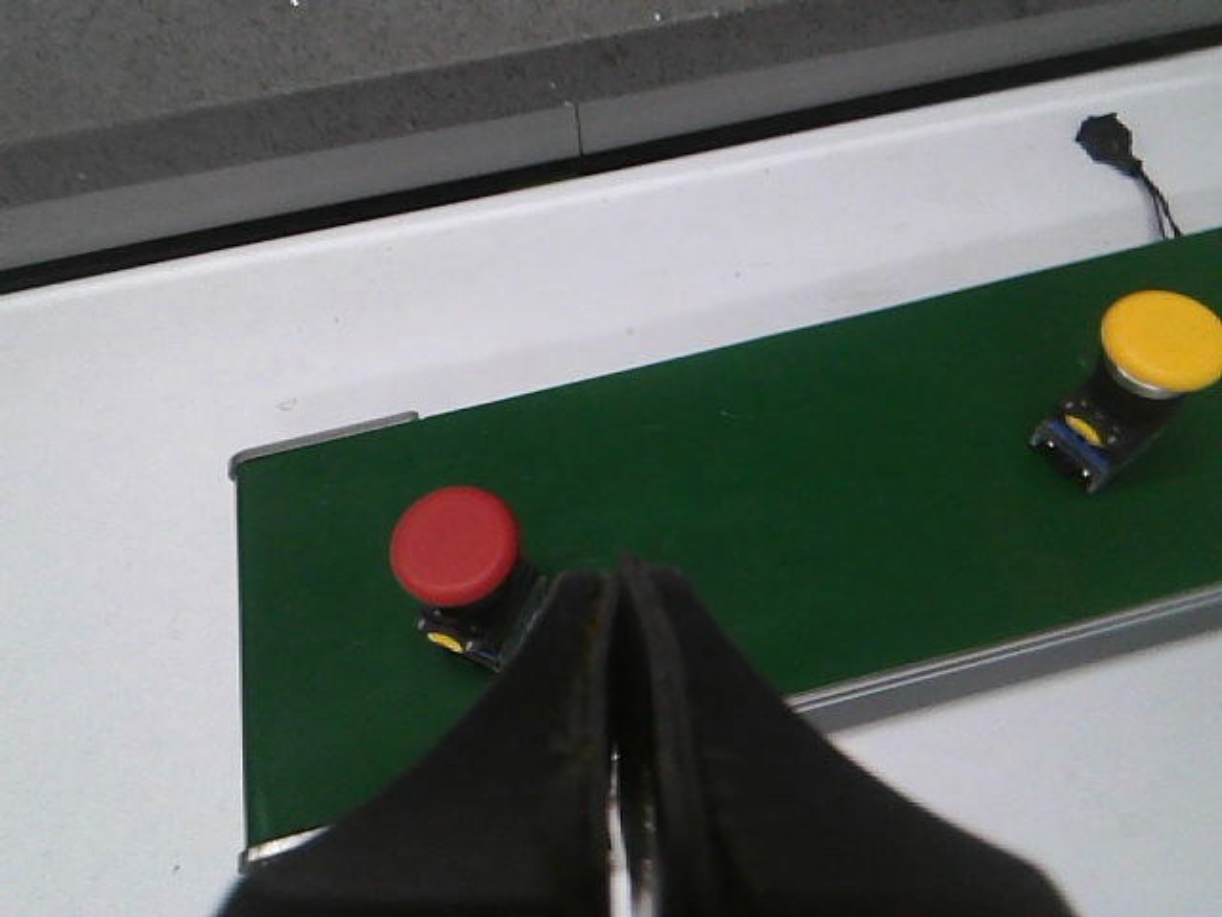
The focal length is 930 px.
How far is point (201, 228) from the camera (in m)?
0.533
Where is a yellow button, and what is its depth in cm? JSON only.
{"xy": [1159, 335], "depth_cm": 31.5}
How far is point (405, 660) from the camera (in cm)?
33.7
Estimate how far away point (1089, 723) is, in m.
0.375
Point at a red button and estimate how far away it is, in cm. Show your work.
Location: (455, 535)
Opposite edges: (410, 591), (501, 499)
Size in pixels = sqrt((501 - 410)^2 + (591 - 499)^2) = 129 px
Real size: about 4.1 cm
Distance = focal length * real size / size in pixels = 930 * 4.1 / 129 = 29.6 cm
